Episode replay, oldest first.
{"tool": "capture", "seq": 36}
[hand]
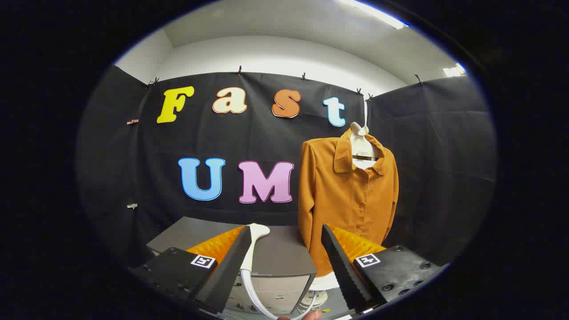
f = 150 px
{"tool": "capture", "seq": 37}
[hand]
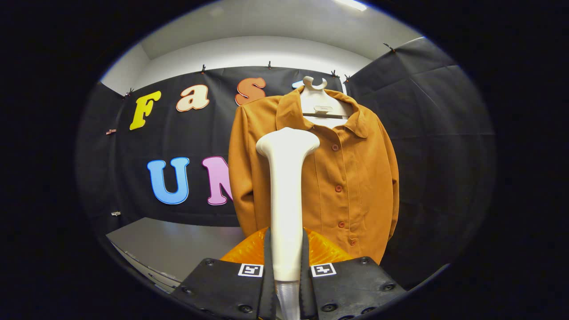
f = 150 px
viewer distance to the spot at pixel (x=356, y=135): 33 cm
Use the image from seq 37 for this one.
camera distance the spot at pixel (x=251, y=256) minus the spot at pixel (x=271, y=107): -24 cm
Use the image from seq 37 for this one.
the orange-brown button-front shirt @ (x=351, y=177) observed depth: 32 cm
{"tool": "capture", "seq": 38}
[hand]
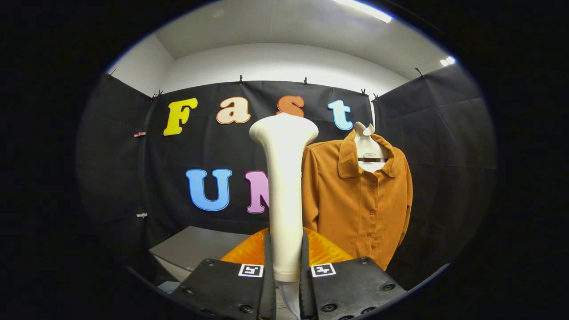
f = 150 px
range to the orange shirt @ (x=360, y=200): 40 cm
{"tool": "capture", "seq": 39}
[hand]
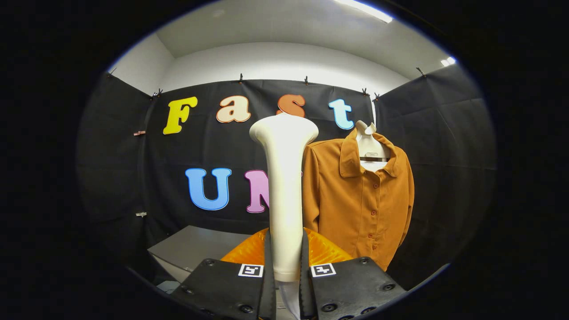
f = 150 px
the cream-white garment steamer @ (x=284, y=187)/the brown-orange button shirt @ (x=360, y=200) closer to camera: the cream-white garment steamer
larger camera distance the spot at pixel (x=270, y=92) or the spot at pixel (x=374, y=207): the spot at pixel (x=270, y=92)
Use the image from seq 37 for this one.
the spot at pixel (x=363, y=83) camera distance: 89 cm
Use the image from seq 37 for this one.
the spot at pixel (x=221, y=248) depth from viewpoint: 29 cm
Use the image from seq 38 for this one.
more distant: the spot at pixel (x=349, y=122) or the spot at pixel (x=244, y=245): the spot at pixel (x=349, y=122)
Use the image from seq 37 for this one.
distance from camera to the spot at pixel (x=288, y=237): 11 cm
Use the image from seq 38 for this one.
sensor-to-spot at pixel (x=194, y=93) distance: 82 cm
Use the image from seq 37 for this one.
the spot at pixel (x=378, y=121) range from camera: 37 cm
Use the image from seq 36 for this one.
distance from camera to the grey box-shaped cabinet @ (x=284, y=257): 36 cm
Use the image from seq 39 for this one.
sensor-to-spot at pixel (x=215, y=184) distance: 83 cm
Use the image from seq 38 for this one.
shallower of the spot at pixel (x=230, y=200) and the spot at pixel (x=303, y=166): the spot at pixel (x=303, y=166)
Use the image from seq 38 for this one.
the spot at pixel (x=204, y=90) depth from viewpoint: 84 cm
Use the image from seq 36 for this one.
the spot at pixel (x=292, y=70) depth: 99 cm
